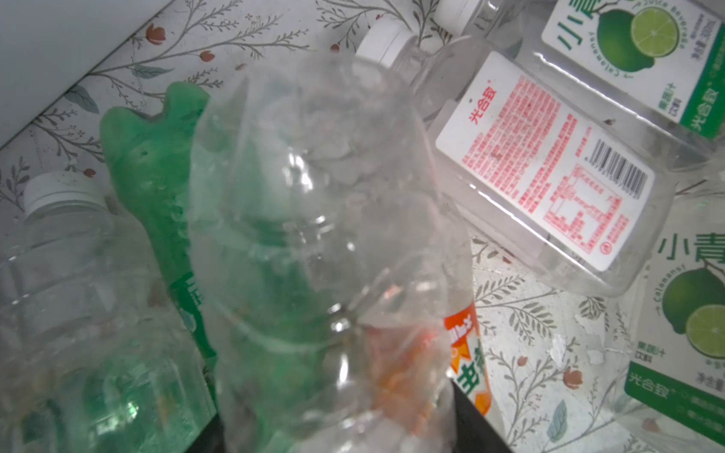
The estimated distance from the pink-label bottle at (549, 172) to the green bottle at (148, 163) is 0.164 m.
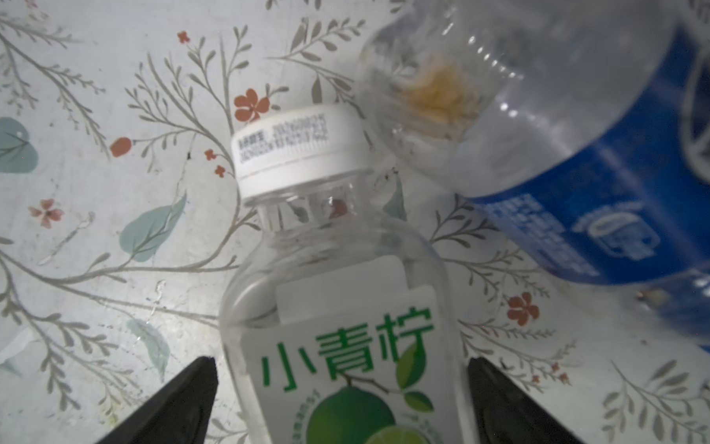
The estimated distance from the blue-labelled bottle at (591, 173) to the spot at pixel (28, 201) is 0.177 m.
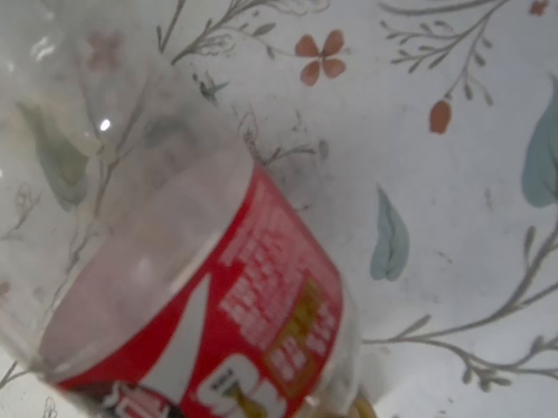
The estimated distance from the spot at pixel (346, 42) to the flowered tabletop at (551, 37) is 0.050 m.
